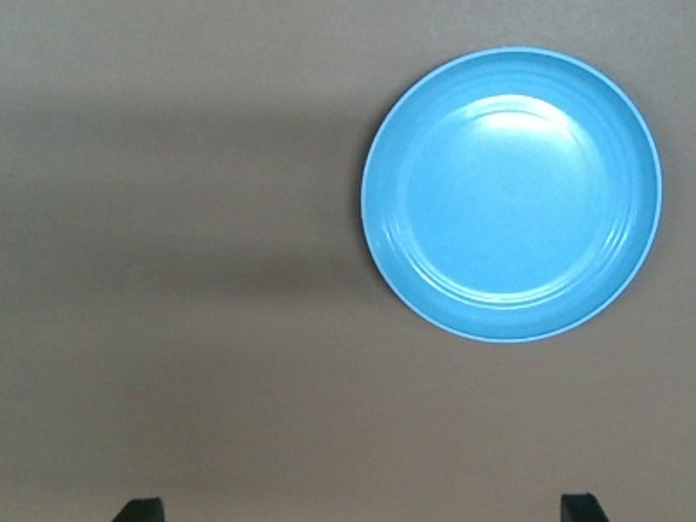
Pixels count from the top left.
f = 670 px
Operator: in my own camera frame should I move up or down so I'm pointing straight at the light blue plate at [513, 196]
Robot: up
Operator: How far does the arm still need to advance before the fingertips are even with the light blue plate at [513, 196]?
Robot: 0.302 m
Operator: Where does the light blue plate at [513, 196] sit laterally compared with the fingertips?
Robot: 0.085 m to the right
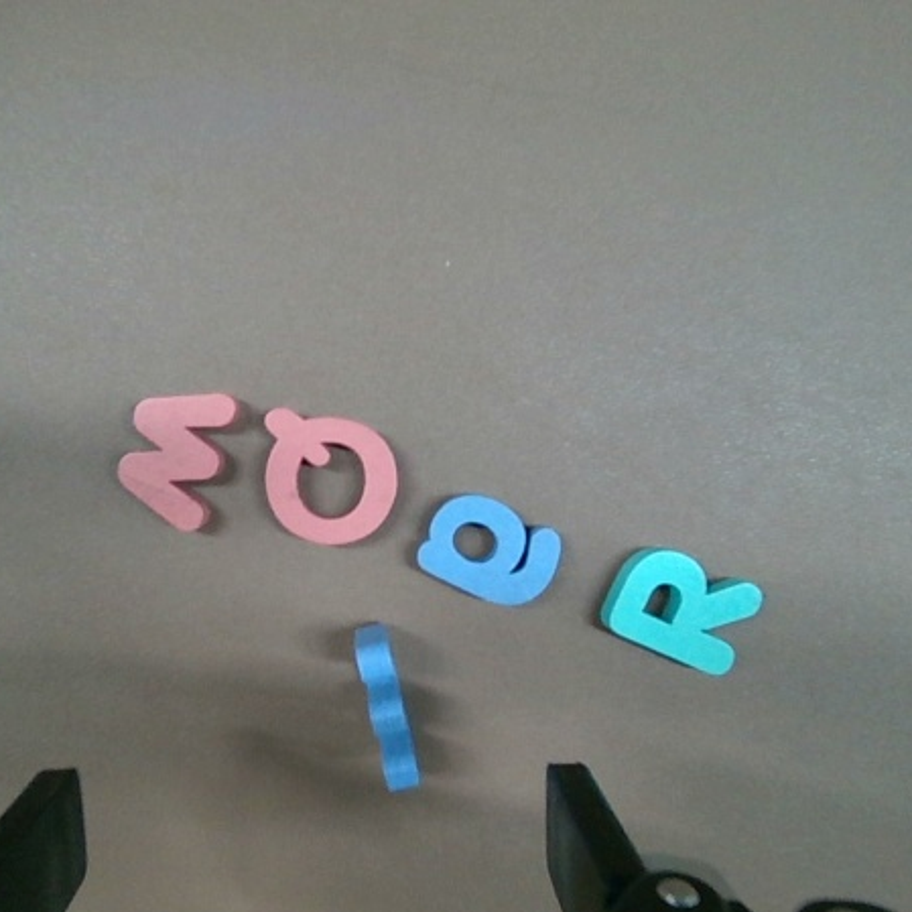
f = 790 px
Operator: How far does the arm still need to advance before the fingertips are even with the thin blue letter at [384, 703]?
Robot: 0.022 m
Operator: Where does the thin blue letter at [384, 703] sit laterally compared with the fingertips?
Robot: 0.015 m to the right
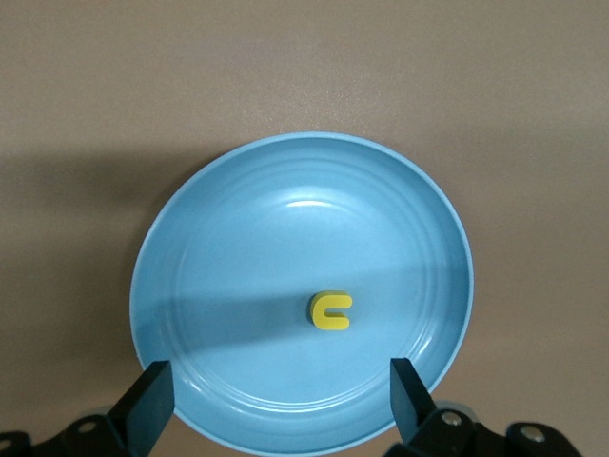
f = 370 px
Operator: How far does the arm still need to advance before the fingertips are even with the small yellow letter?
Robot: 0.060 m
Operator: Where does the light blue plate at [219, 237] sit laterally compared with the fingertips?
Robot: 0.038 m to the left
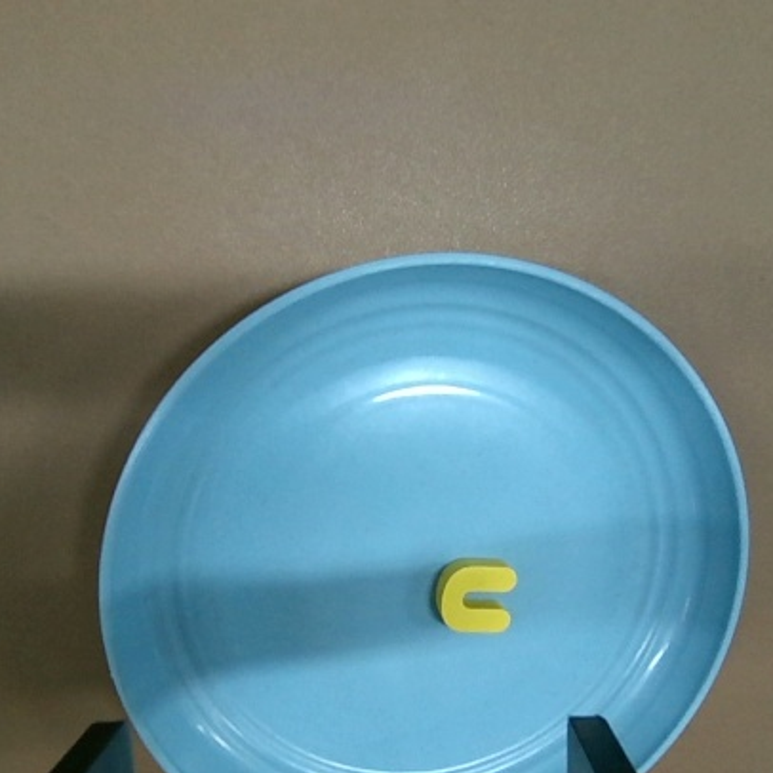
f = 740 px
Operator: How far does the arm still need to advance before the fingertips are even with the blue plate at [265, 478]?
Robot: 0.063 m
Operator: Where does the blue plate sit laterally compared with the fingertips?
Robot: 0.029 m to the left
